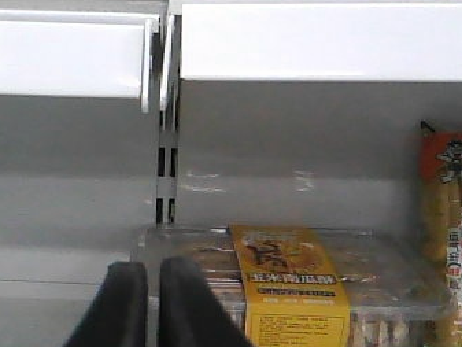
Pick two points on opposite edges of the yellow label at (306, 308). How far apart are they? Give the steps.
True size ≈ 7.4 cm
Opposite edges: (244, 317), (348, 303)
Size in the image = √((348 − 244)² + (317 − 303)²) = 105 px
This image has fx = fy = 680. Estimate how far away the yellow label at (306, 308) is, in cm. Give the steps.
Depth = focal length × true size ÷ size in the image = 680 × 7.4 ÷ 105 = 47.9 cm
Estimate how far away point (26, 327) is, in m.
0.622
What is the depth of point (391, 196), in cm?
62.8
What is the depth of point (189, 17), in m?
0.246
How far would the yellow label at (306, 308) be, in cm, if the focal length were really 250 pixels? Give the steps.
Depth = focal length × true size ÷ size in the image = 250 × 7.4 ÷ 105 = 17.6 cm
